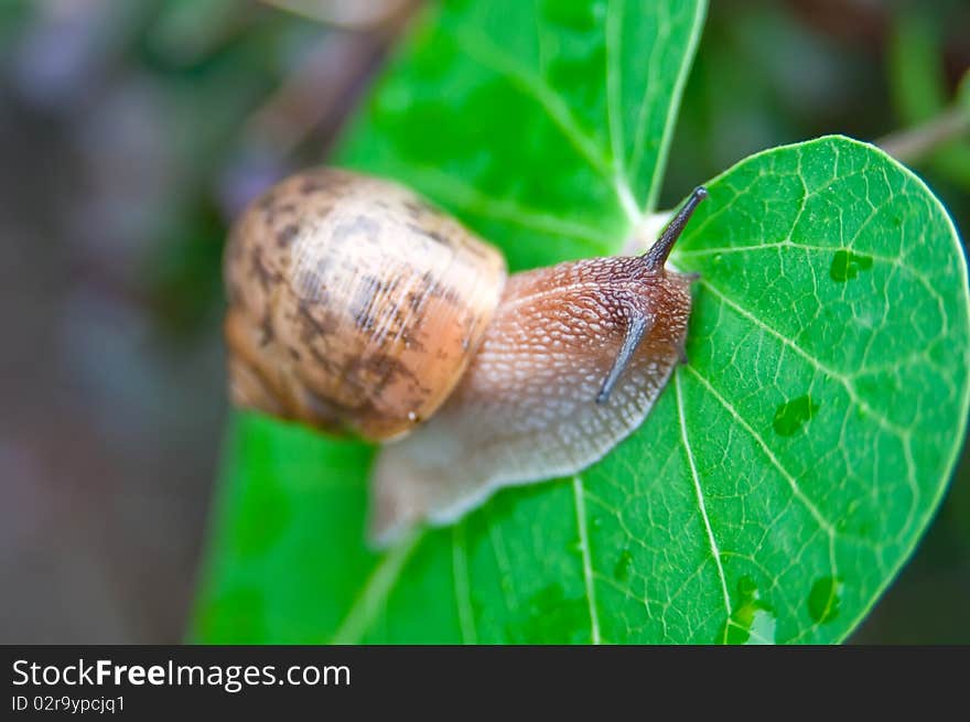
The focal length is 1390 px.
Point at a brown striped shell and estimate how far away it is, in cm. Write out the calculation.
Position in the image: (353, 303)
Endpoints: (229, 301), (494, 308)
Span in the image = √((494 - 229)² + (308 - 301)²) = 265 px
Real span ≈ 2.5 cm
Distance = focal length × real span / span in the image = 1390 × 2.5 / 265 = 13.1 cm
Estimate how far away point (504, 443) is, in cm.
13.6
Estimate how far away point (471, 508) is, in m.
0.14
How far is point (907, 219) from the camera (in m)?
0.10
